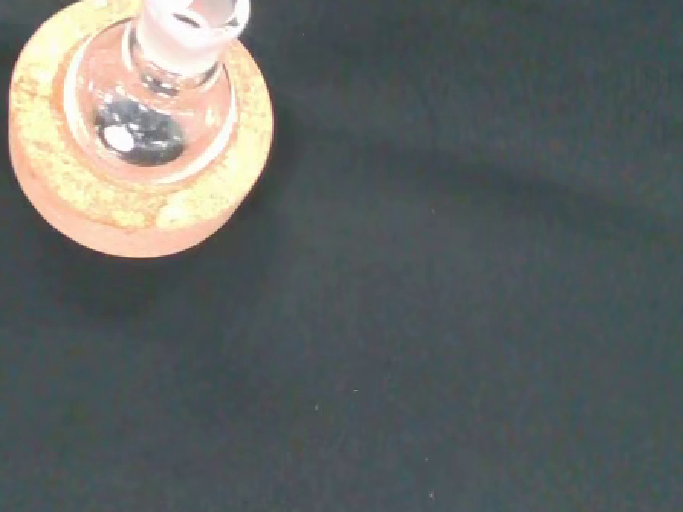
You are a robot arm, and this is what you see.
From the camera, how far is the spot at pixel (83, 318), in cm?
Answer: I'd estimate 28.5 cm.
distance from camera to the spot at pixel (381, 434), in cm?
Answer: It's about 30.9 cm away.
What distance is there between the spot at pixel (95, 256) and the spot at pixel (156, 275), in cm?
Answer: Estimated: 2.0 cm.
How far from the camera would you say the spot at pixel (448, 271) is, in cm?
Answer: Somewhere near 33.4 cm.
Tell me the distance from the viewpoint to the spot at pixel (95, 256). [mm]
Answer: Roughly 291 mm.
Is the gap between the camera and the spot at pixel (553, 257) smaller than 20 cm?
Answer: no
